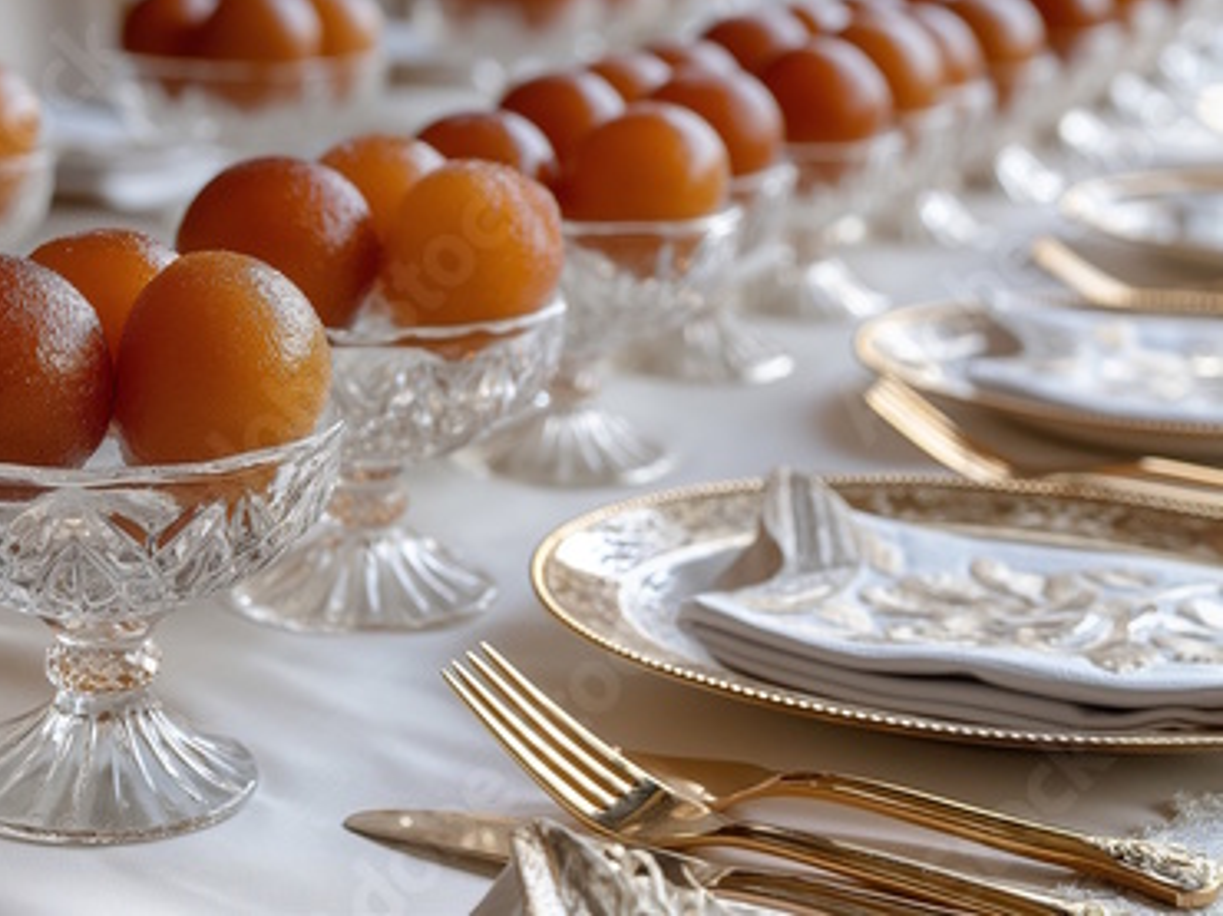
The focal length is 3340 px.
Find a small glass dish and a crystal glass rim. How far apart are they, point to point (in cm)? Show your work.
Small glass dish: at (94, 620), depth ≈ 66.6 cm
Crystal glass rim: at (107, 471), depth ≈ 64.5 cm
Offset across the image ≈ 3.1 cm
Depth offset = 66.6 − 64.5 = 2.1 cm
Straight-line distance = √(offset across the image² + depth offset²) = √(3.1² + 2.1²) = 3.7 cm
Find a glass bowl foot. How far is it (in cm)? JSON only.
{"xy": [94, 775], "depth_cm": 67.2}
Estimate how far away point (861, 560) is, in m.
0.77
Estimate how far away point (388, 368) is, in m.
0.76
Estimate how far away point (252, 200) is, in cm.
76.2
